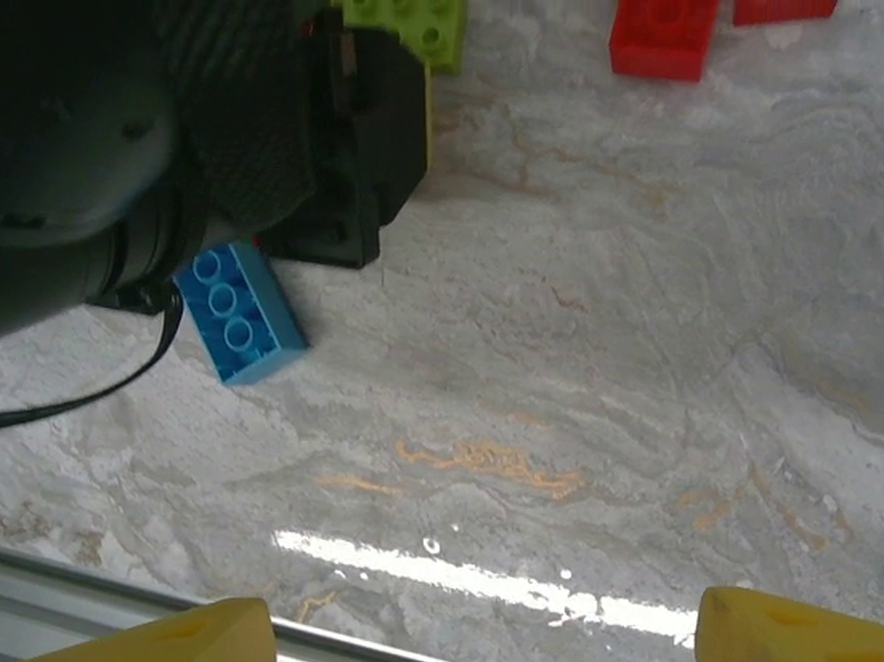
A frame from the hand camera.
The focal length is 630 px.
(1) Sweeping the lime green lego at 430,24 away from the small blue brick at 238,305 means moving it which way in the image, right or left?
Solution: right
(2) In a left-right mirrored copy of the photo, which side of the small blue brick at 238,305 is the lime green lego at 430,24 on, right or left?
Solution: left
